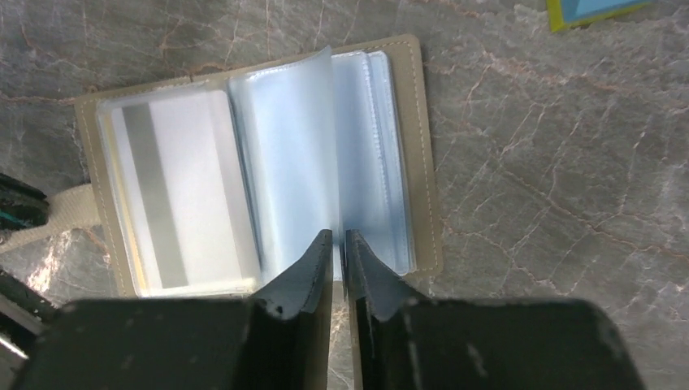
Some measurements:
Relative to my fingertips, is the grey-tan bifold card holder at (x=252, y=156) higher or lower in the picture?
higher
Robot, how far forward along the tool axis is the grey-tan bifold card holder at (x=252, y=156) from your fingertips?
about 0.032 m
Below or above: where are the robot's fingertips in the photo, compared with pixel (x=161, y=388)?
above
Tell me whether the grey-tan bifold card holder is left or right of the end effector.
left
